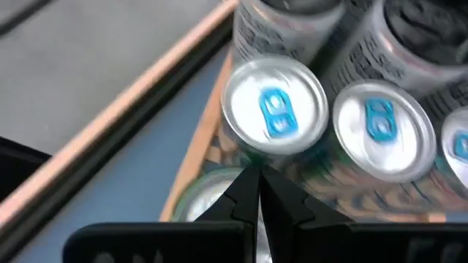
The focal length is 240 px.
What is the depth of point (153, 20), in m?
1.353
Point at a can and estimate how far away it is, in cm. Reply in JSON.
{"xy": [273, 99], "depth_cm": 12.0}
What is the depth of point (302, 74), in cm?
12.4
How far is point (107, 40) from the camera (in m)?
1.282
